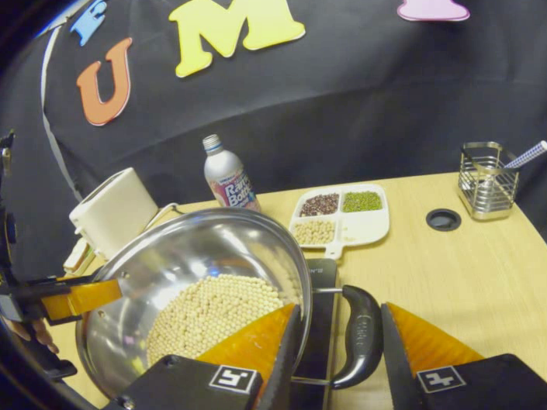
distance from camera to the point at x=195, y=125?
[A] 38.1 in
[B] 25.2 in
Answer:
B
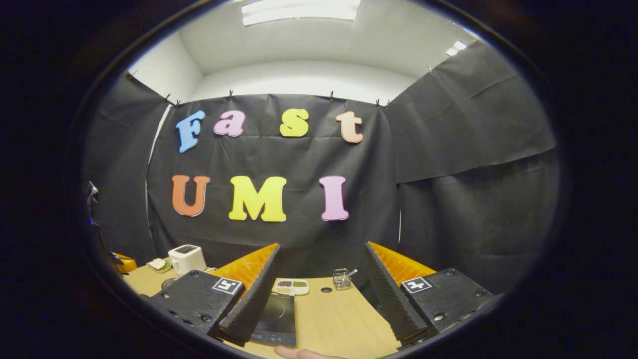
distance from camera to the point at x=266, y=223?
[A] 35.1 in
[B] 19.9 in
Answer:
A
